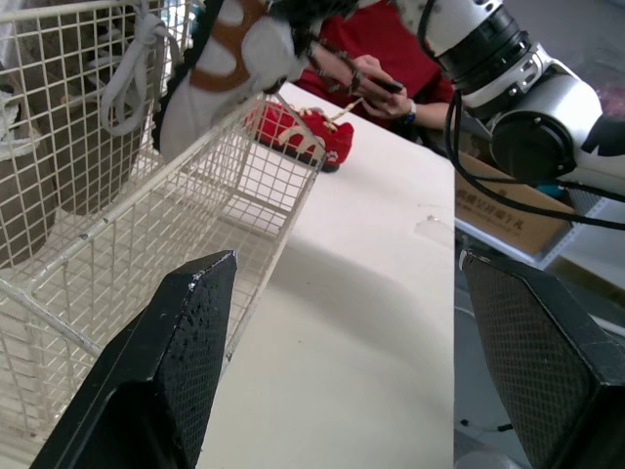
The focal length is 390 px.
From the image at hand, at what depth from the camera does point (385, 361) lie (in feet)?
1.044

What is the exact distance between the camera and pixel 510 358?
0.077 m

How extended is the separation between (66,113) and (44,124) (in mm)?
12

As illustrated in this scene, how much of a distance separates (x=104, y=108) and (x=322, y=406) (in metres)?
0.232

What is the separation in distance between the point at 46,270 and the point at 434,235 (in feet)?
1.501

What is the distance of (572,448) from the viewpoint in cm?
6.1

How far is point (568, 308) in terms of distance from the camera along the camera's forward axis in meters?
0.067

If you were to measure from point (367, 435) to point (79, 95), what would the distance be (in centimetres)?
27.4

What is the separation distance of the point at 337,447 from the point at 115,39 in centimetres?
27.4

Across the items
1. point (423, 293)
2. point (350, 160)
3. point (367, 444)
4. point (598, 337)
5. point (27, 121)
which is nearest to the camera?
point (598, 337)

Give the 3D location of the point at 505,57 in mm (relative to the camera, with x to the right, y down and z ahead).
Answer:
(137, -125, 273)

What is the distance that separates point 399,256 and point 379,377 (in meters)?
0.167

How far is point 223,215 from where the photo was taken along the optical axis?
1.212 ft

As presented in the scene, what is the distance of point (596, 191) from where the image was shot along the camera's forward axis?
0.943ft

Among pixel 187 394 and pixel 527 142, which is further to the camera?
pixel 527 142

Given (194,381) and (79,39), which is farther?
(79,39)

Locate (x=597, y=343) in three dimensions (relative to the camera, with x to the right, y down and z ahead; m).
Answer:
(0.045, 0.018, 0.060)

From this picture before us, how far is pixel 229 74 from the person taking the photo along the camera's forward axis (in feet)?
0.733

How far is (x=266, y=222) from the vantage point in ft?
1.276

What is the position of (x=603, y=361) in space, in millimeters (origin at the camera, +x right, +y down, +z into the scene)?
(44, 20, 58)

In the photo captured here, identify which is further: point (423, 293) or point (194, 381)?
point (423, 293)

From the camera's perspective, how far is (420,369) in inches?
12.79

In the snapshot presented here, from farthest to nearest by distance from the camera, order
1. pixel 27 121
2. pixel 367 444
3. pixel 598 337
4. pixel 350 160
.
pixel 350 160, pixel 367 444, pixel 27 121, pixel 598 337
